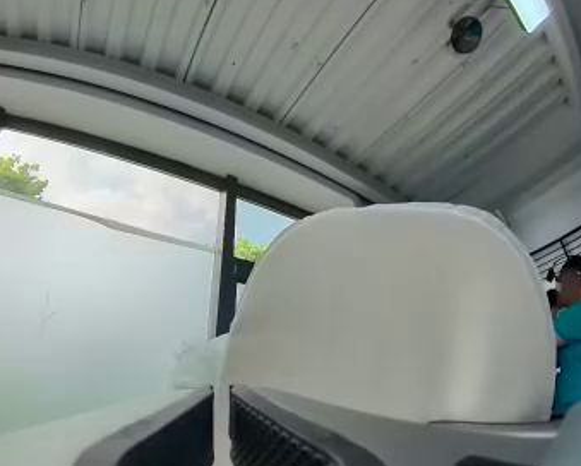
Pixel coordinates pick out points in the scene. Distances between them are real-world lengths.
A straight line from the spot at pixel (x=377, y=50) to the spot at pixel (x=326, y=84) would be 36.3 centimeters long.
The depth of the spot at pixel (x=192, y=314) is 117.0 centimeters.
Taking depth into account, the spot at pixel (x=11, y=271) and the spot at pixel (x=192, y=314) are 90.6 centimeters apart.
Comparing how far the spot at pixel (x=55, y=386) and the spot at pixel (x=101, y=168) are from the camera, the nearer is the spot at pixel (x=55, y=386).
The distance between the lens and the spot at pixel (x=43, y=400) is 57.6 centimeters.
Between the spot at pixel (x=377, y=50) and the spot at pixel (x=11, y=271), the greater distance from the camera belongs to the spot at pixel (x=377, y=50).
